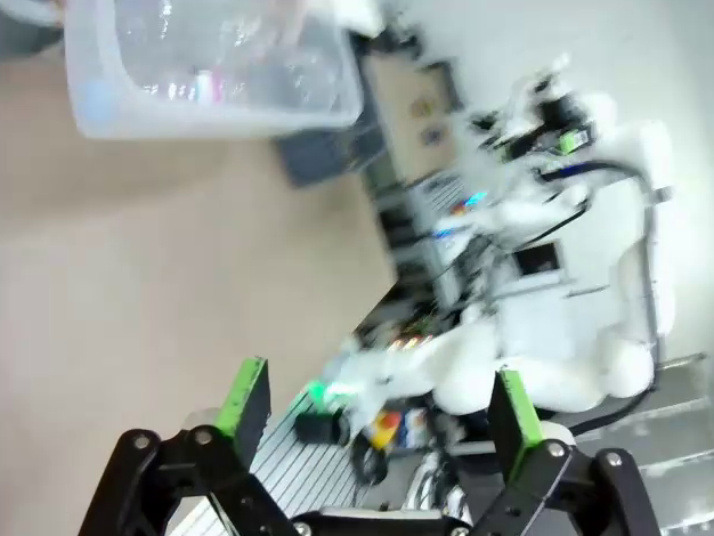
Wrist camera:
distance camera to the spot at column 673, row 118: 2100 mm
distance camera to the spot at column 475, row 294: 2095 mm
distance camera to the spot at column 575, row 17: 2150 mm
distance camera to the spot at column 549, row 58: 2357 mm
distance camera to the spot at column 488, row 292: 2149 mm
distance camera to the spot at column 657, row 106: 2131 mm
